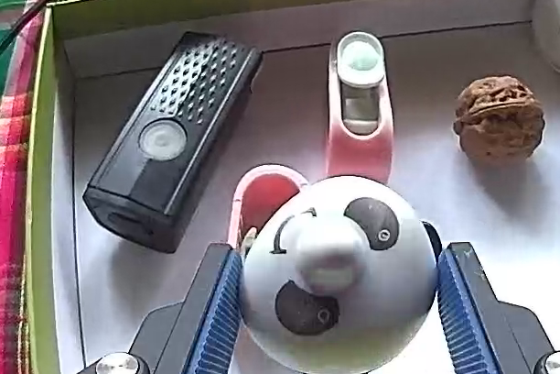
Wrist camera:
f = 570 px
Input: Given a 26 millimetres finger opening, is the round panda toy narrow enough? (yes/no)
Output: No
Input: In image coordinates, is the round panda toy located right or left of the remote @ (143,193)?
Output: right
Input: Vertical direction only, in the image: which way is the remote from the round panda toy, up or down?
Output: up
